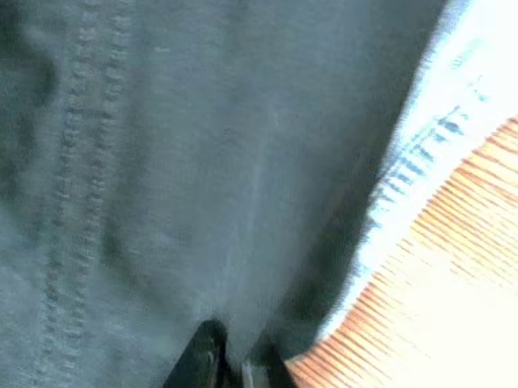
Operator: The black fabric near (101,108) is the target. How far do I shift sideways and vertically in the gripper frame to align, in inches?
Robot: left: 1.7 inches; up: 1.2 inches
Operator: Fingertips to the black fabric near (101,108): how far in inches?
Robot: approx 3.5 inches
